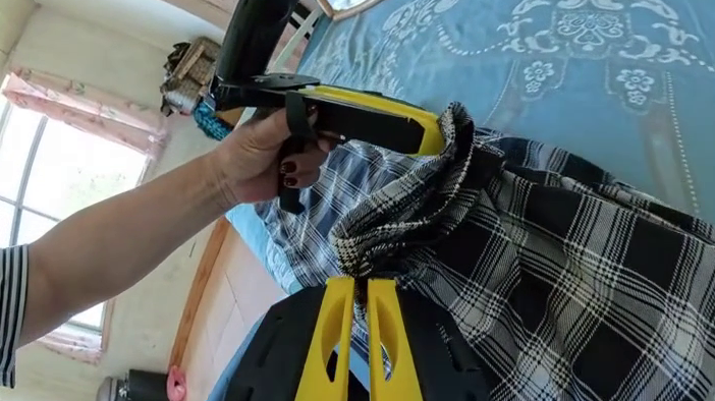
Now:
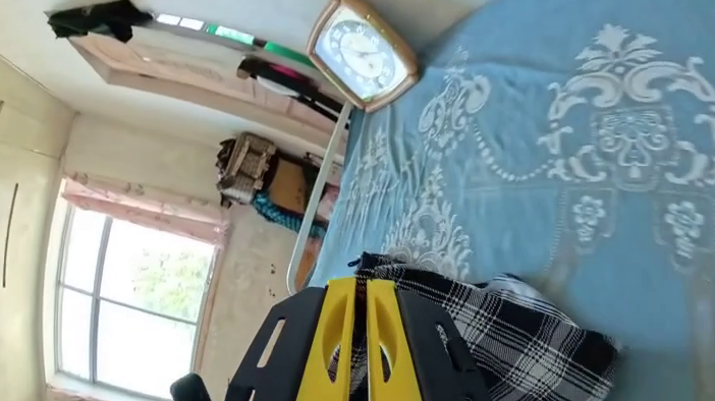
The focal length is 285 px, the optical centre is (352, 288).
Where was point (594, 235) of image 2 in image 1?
[541, 87]
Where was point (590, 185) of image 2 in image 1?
[542, 55]
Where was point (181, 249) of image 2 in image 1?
[112, 158]
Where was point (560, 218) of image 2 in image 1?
[509, 78]
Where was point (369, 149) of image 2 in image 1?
[327, 51]
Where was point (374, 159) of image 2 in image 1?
[329, 58]
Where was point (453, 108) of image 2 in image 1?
[422, 10]
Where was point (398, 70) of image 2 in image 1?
out of view
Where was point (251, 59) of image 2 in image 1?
out of view
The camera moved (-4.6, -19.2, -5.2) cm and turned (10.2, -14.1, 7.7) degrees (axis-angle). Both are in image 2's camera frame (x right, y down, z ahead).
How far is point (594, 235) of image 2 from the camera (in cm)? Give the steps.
Same point in image 1: (541, 87)
Lens distortion: too large to triangulate
Depth by eye: about 31.4 cm
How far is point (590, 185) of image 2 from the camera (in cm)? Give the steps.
Same point in image 1: (542, 55)
Lens distortion: too large to triangulate
Depth by eye: about 32.6 cm
